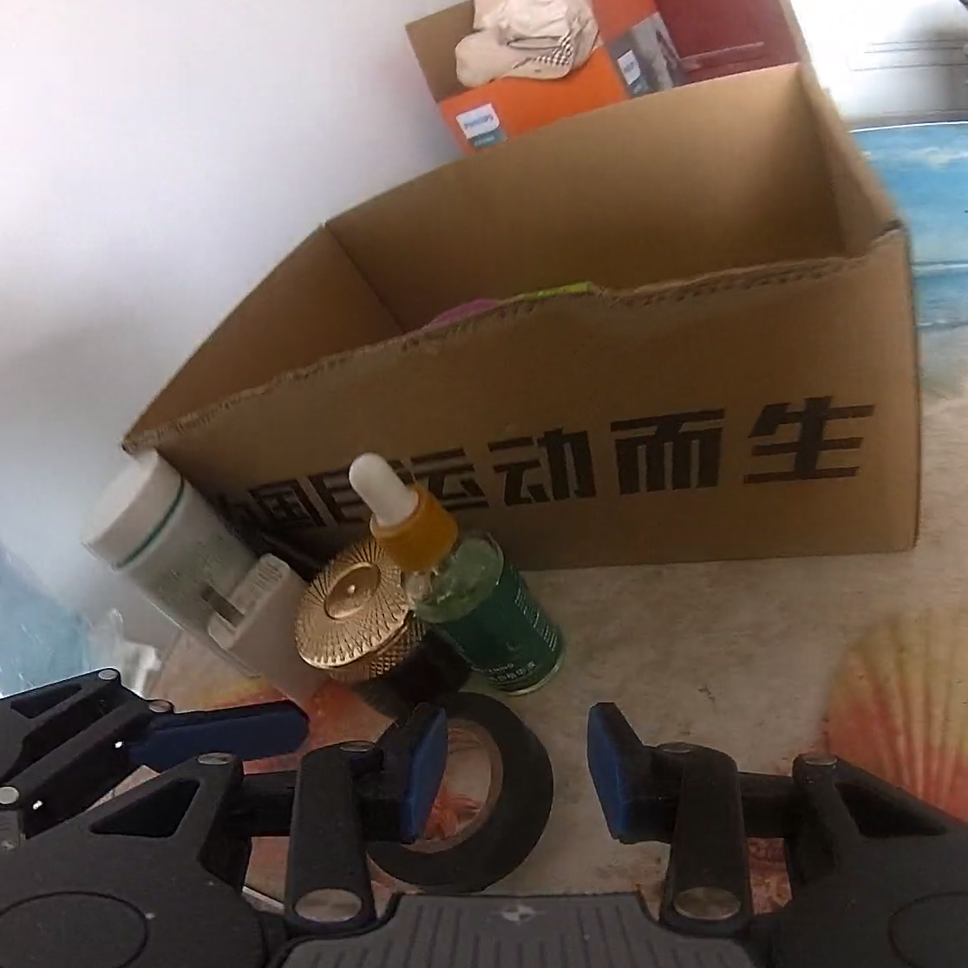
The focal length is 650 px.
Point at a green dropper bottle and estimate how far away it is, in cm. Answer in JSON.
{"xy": [463, 588], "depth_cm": 17.7}
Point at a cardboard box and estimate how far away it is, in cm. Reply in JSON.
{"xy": [723, 401], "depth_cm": 14.9}
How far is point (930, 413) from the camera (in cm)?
20.2
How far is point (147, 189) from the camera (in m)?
0.722
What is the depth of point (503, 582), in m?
0.182
